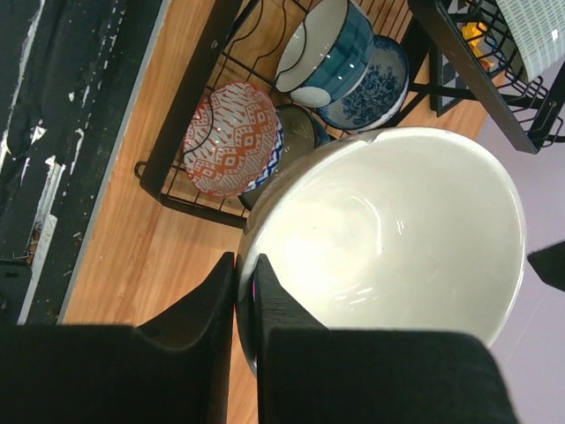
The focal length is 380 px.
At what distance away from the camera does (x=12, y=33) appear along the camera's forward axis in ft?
0.944

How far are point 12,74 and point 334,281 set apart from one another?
0.307 metres

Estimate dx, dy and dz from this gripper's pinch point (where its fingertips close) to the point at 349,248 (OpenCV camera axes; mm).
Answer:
(47, -1, 41)

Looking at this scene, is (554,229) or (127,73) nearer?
(127,73)

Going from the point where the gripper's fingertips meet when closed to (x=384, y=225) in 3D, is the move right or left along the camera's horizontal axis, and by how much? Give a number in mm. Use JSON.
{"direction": "right", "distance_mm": 63}

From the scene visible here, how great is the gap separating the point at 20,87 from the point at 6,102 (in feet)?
0.055

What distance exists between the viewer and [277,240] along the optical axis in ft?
0.556

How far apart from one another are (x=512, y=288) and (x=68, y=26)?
368 mm

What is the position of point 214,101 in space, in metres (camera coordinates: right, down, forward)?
(-0.071, -0.116, 0.392)

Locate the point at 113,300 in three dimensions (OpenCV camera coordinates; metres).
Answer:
(-0.199, 0.104, 0.435)

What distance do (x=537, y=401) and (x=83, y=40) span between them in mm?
865

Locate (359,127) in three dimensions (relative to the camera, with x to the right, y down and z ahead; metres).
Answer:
(0.089, -0.098, 0.448)

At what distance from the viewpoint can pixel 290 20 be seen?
42.1cm

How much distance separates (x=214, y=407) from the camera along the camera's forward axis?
67 millimetres

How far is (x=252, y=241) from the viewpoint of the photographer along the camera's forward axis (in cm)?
11.7

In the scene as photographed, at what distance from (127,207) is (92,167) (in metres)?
0.057

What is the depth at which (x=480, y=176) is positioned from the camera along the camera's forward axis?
14.6 centimetres

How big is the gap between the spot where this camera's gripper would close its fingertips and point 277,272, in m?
0.028

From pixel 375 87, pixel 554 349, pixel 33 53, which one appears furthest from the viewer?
pixel 554 349

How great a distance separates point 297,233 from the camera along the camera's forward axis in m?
0.176

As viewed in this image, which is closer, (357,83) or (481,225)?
(481,225)

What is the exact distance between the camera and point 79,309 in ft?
1.352

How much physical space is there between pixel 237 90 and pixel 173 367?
36.0 cm

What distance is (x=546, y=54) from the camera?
23.6cm

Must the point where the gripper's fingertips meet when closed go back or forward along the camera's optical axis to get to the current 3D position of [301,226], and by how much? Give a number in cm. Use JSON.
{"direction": "forward", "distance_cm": 2.8}

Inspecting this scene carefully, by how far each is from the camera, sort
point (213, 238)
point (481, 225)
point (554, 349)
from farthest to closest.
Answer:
point (554, 349)
point (213, 238)
point (481, 225)
